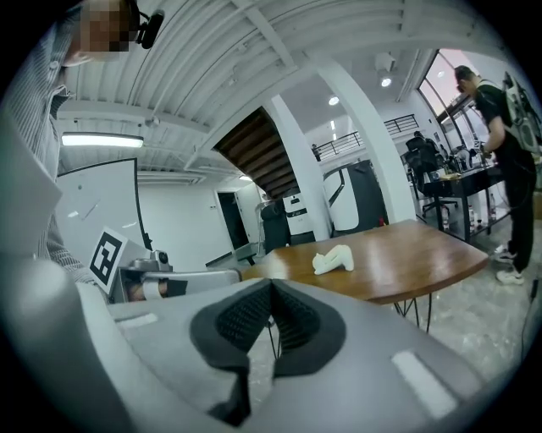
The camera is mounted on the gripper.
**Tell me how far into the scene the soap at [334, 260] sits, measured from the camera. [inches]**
16.6 inches from the camera.

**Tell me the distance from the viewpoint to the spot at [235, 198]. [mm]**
About 4352 millimetres from the camera.

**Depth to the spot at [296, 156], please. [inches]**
The depth is 61.2 inches.

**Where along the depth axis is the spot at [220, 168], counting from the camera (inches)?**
Somewhere near 121.0 inches.

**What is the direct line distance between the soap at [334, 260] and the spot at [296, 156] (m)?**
Around 1.470 metres, point to point.

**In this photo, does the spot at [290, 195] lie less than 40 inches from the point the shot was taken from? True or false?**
false

